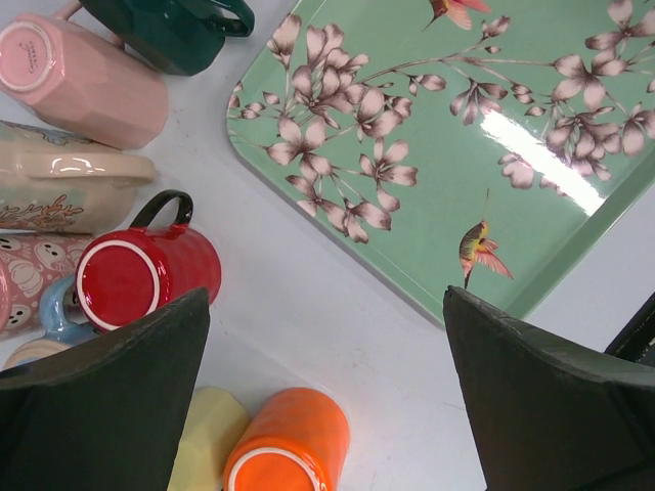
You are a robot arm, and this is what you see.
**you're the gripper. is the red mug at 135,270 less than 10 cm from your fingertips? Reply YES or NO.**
NO

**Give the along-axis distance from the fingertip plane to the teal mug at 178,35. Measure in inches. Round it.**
10 in

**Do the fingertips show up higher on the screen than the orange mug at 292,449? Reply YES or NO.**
YES

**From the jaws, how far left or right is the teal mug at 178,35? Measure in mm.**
left 119 mm

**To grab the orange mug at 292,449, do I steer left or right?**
left

